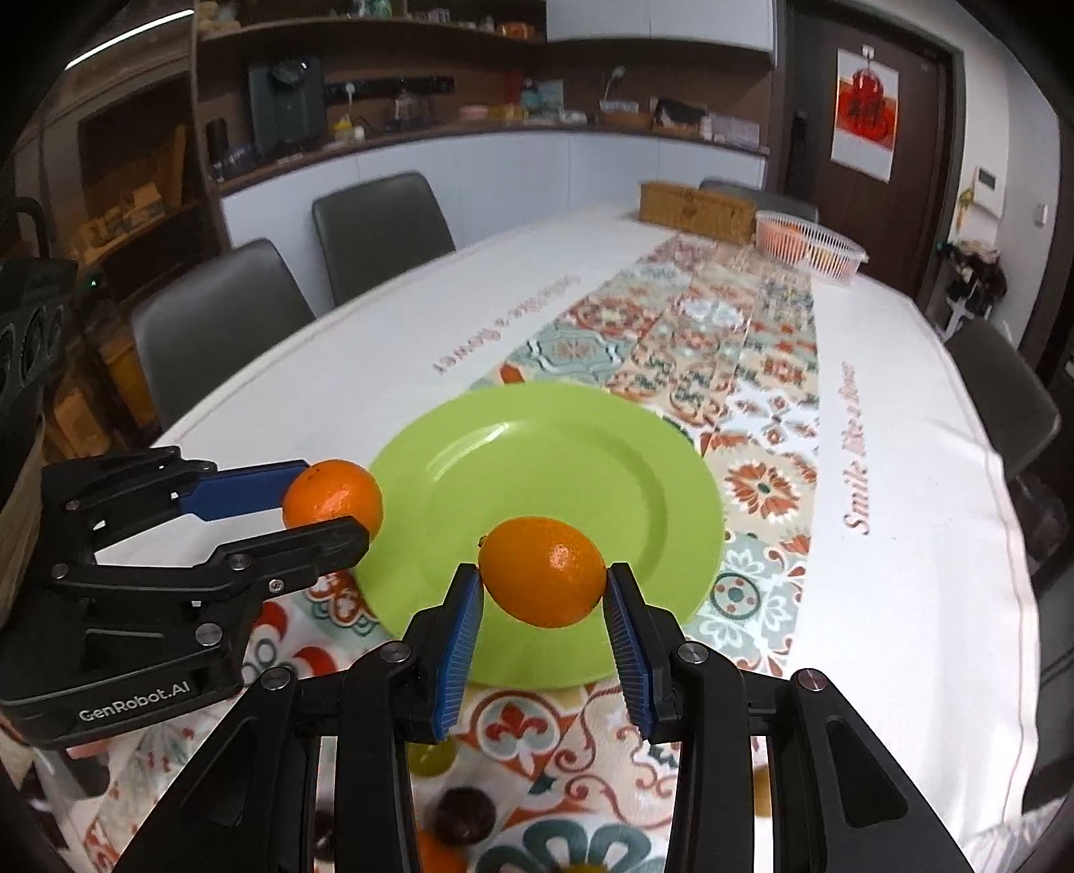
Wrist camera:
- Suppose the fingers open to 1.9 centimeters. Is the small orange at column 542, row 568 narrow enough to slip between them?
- no
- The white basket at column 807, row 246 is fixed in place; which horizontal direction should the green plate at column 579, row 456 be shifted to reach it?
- right
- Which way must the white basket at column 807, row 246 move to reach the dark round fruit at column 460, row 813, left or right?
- left
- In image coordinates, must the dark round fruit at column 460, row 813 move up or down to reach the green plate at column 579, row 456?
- up
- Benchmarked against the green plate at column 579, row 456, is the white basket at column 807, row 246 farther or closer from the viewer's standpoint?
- farther
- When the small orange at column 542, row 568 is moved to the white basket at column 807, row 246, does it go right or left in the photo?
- right
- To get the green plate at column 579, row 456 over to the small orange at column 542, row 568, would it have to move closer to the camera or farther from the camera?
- closer
